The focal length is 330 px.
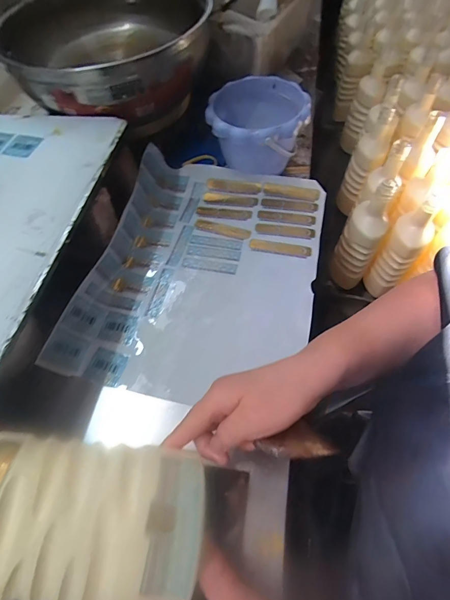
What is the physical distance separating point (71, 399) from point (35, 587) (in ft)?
0.684

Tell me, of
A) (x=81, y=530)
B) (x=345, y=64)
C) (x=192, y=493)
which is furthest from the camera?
(x=345, y=64)

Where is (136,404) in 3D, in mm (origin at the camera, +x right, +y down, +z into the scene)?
(-107, 127, 405)

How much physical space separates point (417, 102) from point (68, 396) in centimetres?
99.3

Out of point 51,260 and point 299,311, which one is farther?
point 299,311

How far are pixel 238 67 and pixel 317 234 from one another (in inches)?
14.51

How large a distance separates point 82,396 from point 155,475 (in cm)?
19.5

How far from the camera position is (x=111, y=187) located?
44.7 cm

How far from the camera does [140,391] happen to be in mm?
412

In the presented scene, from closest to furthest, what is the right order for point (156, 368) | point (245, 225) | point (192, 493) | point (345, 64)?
point (192, 493)
point (156, 368)
point (245, 225)
point (345, 64)

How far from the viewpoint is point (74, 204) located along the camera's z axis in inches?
15.48

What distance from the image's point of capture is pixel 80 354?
1.420ft

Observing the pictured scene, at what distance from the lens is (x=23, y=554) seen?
216 mm

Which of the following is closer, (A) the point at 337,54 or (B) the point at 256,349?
(B) the point at 256,349

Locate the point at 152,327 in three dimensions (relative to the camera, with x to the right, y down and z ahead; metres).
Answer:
(-0.098, 0.037, 0.448)

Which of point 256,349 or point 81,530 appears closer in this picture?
point 81,530

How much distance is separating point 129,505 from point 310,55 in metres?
0.959

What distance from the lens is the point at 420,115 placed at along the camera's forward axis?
76.4 centimetres

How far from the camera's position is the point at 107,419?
395 mm

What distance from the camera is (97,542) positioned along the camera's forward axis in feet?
0.741

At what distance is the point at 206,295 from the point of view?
0.468 meters

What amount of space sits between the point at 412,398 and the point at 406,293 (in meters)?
0.133

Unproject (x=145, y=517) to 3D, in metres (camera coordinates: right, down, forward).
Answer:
(-0.056, 0.153, 0.235)
